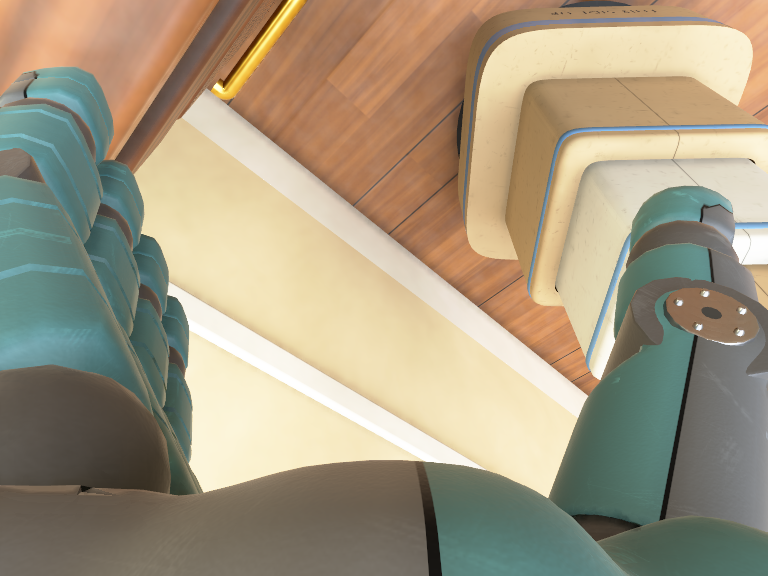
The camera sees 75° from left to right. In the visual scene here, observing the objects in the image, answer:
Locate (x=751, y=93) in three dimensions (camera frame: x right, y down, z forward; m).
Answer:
(0.842, -0.446, 1.147)

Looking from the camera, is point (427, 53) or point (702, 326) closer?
point (702, 326)

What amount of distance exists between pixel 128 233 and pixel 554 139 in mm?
754

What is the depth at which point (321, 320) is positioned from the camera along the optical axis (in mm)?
947

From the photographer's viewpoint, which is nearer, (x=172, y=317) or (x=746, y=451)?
(x=746, y=451)

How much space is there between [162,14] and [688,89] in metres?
0.904

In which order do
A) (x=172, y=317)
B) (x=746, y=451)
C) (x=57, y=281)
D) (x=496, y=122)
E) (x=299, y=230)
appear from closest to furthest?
(x=57, y=281), (x=746, y=451), (x=172, y=317), (x=496, y=122), (x=299, y=230)

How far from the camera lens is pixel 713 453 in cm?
8.3

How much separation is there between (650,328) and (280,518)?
0.100m

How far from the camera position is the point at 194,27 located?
0.301 metres

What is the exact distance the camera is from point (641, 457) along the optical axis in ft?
0.276

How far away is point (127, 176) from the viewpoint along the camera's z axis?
15.8 cm

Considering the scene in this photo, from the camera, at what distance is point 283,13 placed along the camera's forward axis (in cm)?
43.1

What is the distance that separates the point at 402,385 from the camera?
3.333ft

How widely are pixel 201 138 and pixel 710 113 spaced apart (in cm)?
91.0

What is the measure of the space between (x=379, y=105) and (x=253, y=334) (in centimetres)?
65.8

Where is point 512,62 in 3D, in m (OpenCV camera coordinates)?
(0.236, -0.414, 0.919)

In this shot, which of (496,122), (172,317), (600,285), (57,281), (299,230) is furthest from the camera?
(299,230)

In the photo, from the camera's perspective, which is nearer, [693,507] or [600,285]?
[693,507]

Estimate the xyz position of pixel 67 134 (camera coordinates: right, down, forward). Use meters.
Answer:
(-0.069, -0.034, 0.109)

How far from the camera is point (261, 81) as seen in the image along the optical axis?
1133 millimetres

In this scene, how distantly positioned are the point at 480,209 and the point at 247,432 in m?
0.697

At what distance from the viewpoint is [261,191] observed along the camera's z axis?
1057 mm
